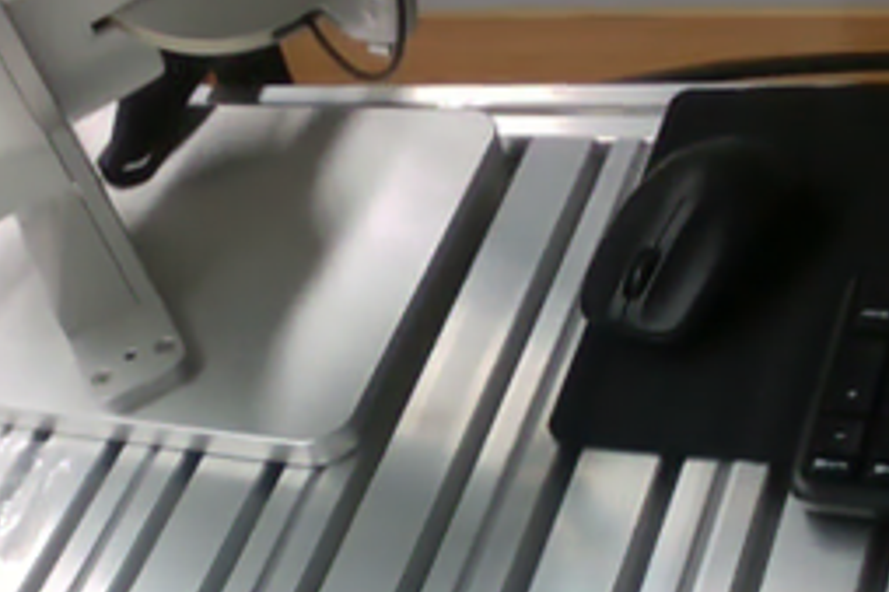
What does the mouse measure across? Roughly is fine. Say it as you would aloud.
six centimetres
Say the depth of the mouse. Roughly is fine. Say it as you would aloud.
sixty centimetres
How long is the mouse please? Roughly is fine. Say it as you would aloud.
ten centimetres
